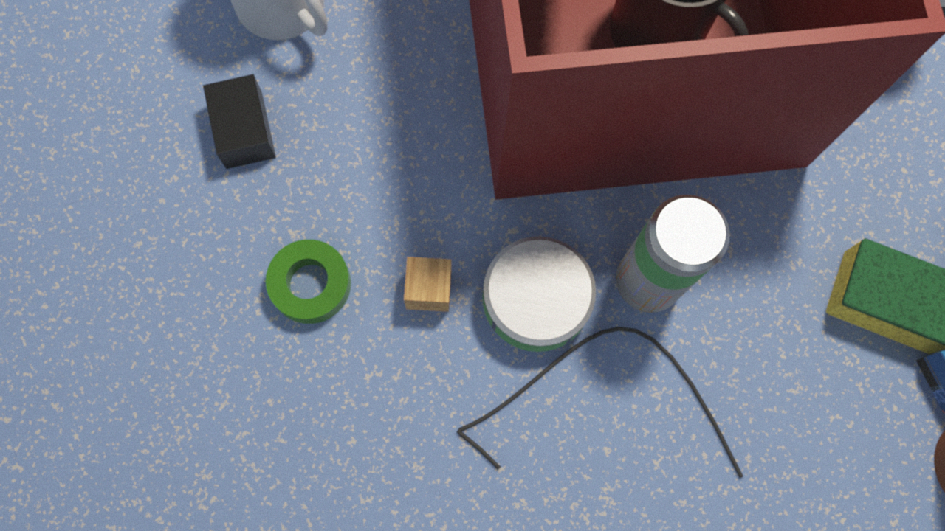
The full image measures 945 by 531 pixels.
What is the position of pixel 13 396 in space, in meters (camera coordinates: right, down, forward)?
(-0.347, 0.099, 0.684)

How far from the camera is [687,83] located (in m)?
0.563

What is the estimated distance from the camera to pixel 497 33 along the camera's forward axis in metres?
0.575

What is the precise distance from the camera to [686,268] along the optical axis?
23.03 inches

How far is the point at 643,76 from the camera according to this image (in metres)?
0.545

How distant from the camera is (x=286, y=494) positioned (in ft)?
2.196

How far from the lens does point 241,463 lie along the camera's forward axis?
67.5 centimetres

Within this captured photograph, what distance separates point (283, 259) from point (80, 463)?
21.2cm

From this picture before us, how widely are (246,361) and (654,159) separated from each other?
348 millimetres

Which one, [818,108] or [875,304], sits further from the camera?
[875,304]

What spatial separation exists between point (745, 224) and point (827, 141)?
0.090m

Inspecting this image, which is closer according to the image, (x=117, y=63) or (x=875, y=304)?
(x=875, y=304)

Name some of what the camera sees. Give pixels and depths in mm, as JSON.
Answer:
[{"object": "cube", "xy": [427, 284], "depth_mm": 679}, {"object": "can", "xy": [538, 293], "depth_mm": 677}]

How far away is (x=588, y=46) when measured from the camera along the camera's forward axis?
76.8 cm

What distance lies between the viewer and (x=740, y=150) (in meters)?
0.688

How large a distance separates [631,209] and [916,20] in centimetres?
25.9

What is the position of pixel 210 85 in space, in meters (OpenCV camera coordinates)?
(-0.208, -0.143, 0.718)

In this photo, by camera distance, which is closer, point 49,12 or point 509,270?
point 509,270
